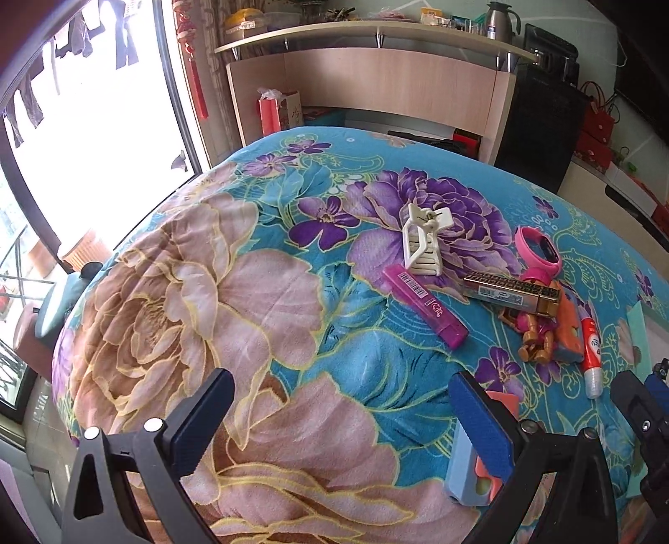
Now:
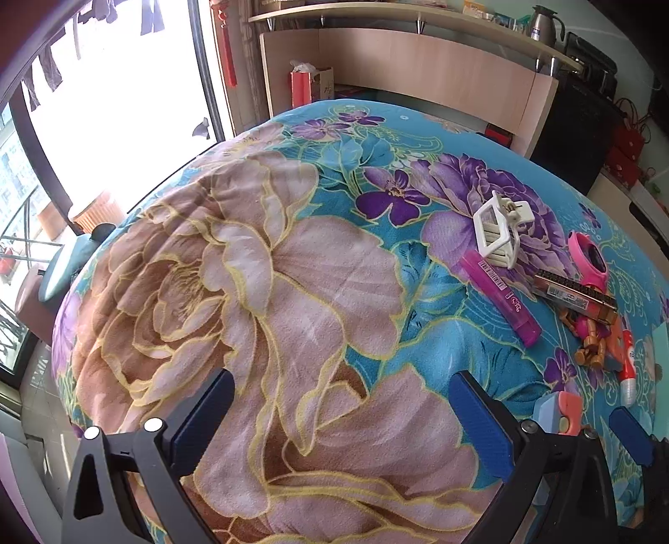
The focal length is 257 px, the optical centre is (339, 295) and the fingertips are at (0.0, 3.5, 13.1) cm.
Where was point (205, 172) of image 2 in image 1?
[168, 217]
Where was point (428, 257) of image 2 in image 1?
[351, 275]
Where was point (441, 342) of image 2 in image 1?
[358, 352]
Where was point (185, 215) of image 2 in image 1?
[152, 258]
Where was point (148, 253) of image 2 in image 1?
[124, 293]
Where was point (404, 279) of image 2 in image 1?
[325, 298]
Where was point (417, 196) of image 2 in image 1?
[347, 219]
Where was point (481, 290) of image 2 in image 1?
[403, 299]
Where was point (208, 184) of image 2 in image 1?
[169, 230]
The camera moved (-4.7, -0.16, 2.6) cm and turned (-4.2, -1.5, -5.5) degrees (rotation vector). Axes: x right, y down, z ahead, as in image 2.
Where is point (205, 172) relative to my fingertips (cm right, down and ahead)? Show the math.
Same point in image 1: (168, 217)
Lens distortion: too large to triangulate
Estimated depth: about 22.0 cm
Right of the camera: about -14.1 cm
Down from the camera: about -12.9 cm
Offset = (right, down, depth) - fingertips = (-14.1, -12.9, 22.0) - (0.0, 3.5, 13.1) = (-14.1, -16.4, 8.9) cm
Would closing now pinch that exact spot? no
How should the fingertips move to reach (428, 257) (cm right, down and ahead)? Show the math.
Same point in image 1: (351, 275)
Lens distortion: too large to triangulate
Estimated depth: about 17.5 cm
Right of the camera: about 6.4 cm
Down from the camera: about -2.7 cm
Offset = (right, down, depth) - fingertips = (6.4, -2.7, 17.5) - (0.0, 3.5, 13.1) = (6.4, -6.2, 4.4) cm
Would closing now pinch that exact spot? no
